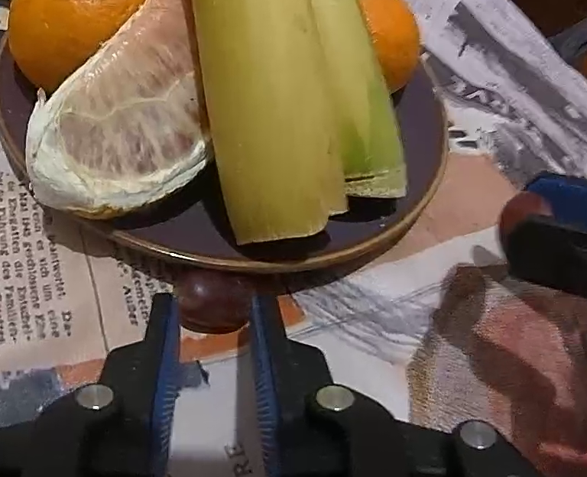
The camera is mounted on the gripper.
> How far away from the viewer does the peeled citrus segment near column 125, row 140 sit (millimeters)? Just the number.
124
> Tell me which of point column 236, row 416 and point column 465, row 371 sits nearer to the lens.
point column 236, row 416
> Point column 115, row 446 — depth (millimeters)? Just the number.
72
> What's the camera depth reading for point column 95, row 254 (millimeters)? Just the number.
135
> From point column 115, row 446, how far is the peeled citrus segment near column 125, row 140 (millimeters)? Just the number.
84
> Report the depth value at point column 107, row 305. (Unit: millimeters) Just the number.
128
> Does the gap between the lens and point column 126, row 19 exceed 90 mm? (yes/no)
Yes
> What's the length of the vector from point column 107, row 305 to point column 95, row 254 (millimeters)? Just the number.
18
